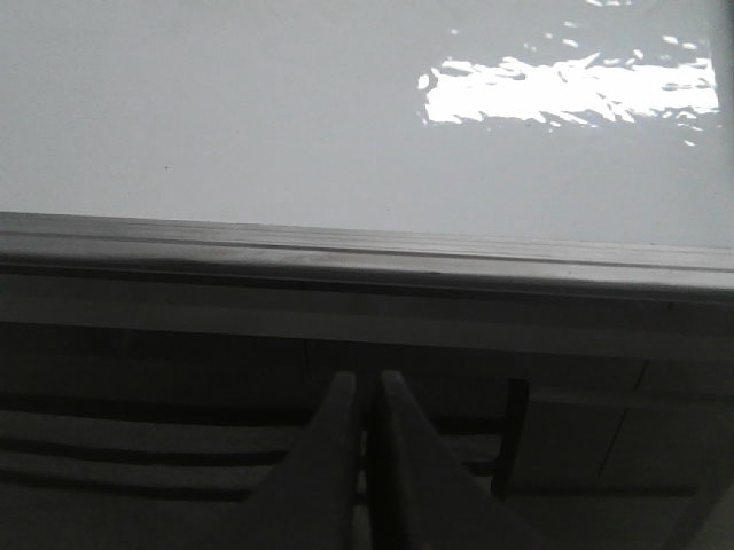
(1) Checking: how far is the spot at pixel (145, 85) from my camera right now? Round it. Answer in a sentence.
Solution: From where the picture was taken, the spot at pixel (145, 85) is about 0.26 m away.
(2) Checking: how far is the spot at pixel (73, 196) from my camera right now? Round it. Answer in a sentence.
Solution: From where the picture was taken, the spot at pixel (73, 196) is about 0.25 m away.
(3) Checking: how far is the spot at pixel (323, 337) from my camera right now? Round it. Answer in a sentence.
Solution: From where the picture was taken, the spot at pixel (323, 337) is about 0.27 m away.
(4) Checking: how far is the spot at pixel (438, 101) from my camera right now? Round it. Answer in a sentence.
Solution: From where the picture was taken, the spot at pixel (438, 101) is about 0.25 m away.
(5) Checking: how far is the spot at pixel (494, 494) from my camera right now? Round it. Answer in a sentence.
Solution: From where the picture was taken, the spot at pixel (494, 494) is about 0.40 m away.
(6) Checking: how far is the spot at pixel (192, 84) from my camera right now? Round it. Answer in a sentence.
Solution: From where the picture was taken, the spot at pixel (192, 84) is about 0.26 m away.
